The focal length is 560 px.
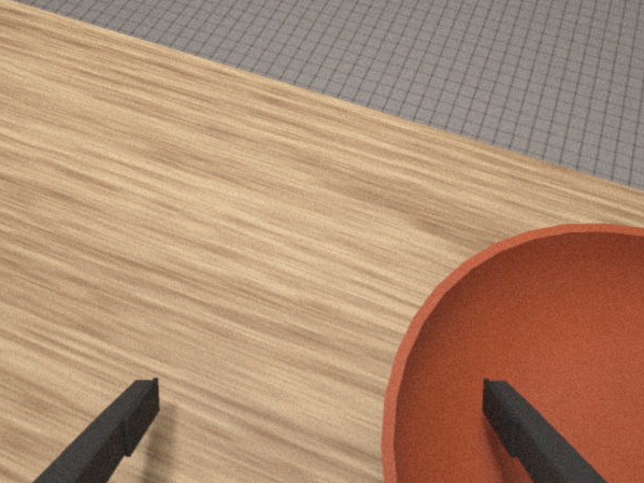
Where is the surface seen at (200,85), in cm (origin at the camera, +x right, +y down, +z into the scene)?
(-5.1, -6.6, 23.6)

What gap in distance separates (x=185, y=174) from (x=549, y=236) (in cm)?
13.0

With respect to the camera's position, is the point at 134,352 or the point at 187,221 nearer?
the point at 134,352

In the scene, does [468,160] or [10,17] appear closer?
[468,160]

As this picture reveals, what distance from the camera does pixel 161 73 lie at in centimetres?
23.9

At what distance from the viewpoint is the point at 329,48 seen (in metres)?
1.449

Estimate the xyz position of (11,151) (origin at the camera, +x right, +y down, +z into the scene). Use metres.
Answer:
(-0.120, -0.035, 0.216)

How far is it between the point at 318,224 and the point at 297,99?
62 millimetres

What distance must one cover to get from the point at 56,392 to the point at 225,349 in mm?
52

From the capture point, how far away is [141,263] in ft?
0.630

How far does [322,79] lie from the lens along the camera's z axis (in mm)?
1393

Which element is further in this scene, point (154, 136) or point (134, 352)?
point (154, 136)

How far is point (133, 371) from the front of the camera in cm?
17.2

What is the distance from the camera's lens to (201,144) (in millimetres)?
219

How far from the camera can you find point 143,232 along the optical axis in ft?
0.650

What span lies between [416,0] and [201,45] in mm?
606

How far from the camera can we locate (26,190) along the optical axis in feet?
0.677
